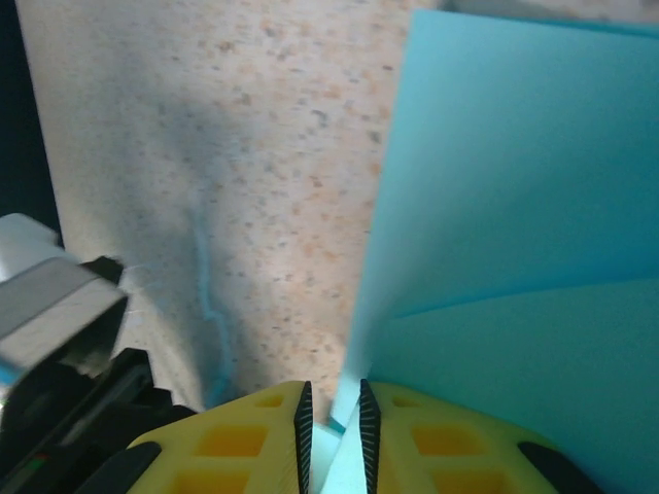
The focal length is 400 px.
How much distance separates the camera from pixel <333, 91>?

9.1 centimetres.

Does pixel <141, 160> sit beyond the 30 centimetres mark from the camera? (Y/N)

N.

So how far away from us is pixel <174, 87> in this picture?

15.7 centimetres.

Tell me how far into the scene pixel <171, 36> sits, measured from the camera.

15.0 centimetres.

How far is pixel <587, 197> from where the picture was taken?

5.4 centimetres.

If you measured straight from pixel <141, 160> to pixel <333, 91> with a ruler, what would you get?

15.0 centimetres.

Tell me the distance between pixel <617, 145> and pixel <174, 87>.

15.3 centimetres.

